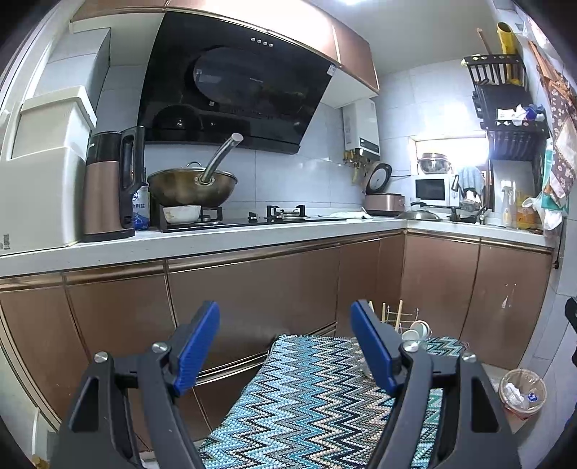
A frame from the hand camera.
Q1. Is the separation between the black range hood located at (x=238, y=96) and the camera under 40 centimetres? True or false?
A1. False.

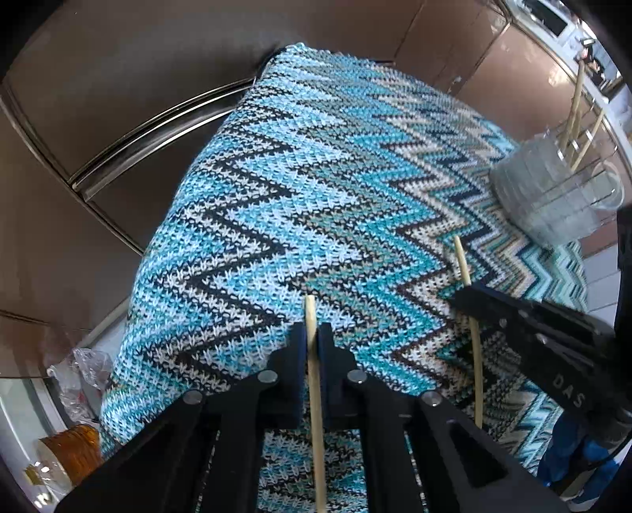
Q2. Is the separation between pixel (x=481, y=218) and the camera under 9.1 centimetres? True or false?
A2. False.

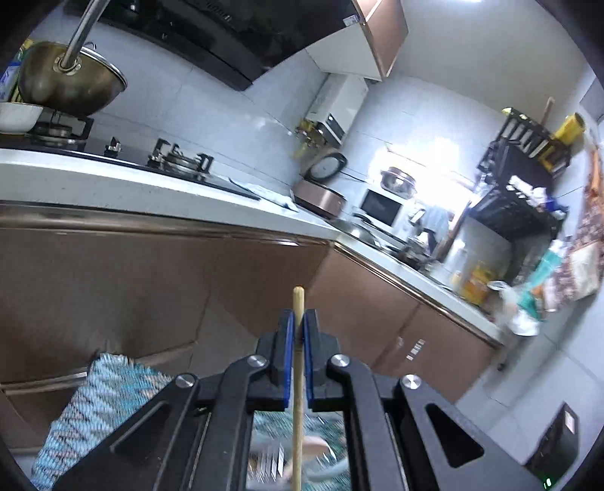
Q3. Is the separation between the chopstick located at (x=298, y=397) and the camera under 20 centimetres? True or false?
A3. True.

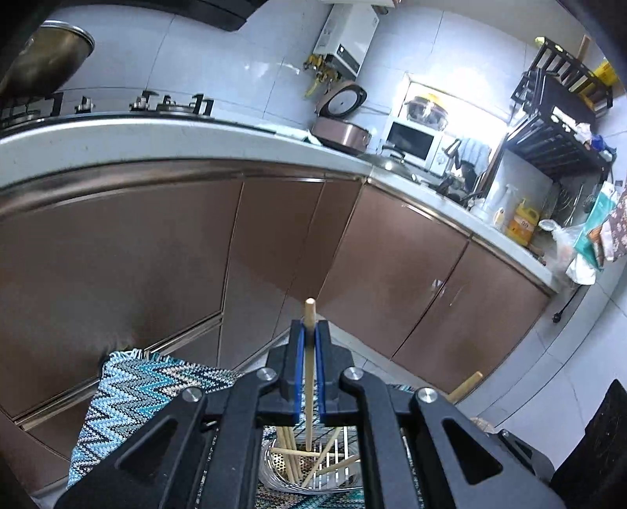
Q4. Is the separation between pixel (x=393, y=117) and the camera under 50 centimetres? True or false?
A4. False.

